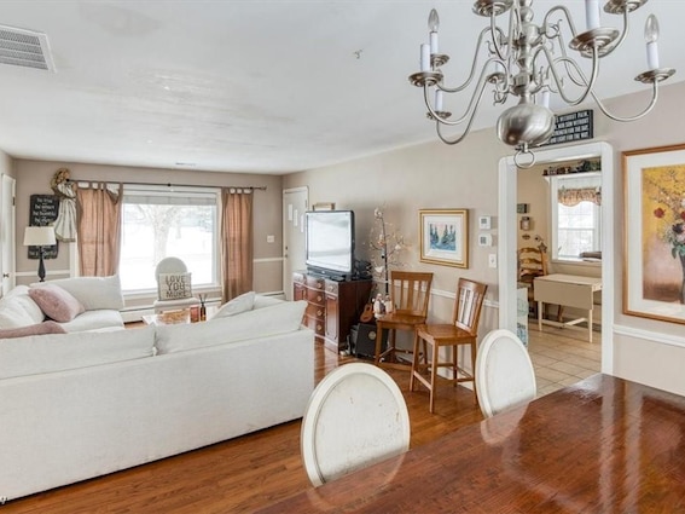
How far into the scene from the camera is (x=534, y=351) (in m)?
4.75

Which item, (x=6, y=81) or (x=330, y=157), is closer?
(x=6, y=81)

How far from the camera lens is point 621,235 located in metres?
2.68

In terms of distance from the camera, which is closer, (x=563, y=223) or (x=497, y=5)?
(x=497, y=5)

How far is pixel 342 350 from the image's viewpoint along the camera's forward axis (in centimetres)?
463

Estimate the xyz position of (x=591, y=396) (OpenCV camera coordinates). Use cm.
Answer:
(105, 59, 176)

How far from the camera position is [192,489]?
7.34 ft

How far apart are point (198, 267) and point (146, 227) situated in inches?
39.4

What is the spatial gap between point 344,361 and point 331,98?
108 inches

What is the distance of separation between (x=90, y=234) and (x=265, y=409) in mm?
4240

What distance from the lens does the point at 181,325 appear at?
263cm

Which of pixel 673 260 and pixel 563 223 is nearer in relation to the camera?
pixel 673 260

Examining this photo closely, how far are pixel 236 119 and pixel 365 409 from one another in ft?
8.48

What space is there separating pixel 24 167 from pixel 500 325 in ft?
19.5

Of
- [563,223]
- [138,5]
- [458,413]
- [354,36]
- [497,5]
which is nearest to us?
[497,5]

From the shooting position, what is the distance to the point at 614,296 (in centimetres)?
274

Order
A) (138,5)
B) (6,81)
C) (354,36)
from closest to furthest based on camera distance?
(138,5) → (354,36) → (6,81)

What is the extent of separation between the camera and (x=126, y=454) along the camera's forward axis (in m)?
2.36

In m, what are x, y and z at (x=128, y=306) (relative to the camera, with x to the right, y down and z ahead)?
(-3.18, 0.74, 5.90)

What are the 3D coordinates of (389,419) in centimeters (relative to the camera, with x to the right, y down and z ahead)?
(16, 57, 143)

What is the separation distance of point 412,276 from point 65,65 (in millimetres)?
3265

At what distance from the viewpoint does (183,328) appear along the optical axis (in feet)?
8.60

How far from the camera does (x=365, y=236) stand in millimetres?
5098
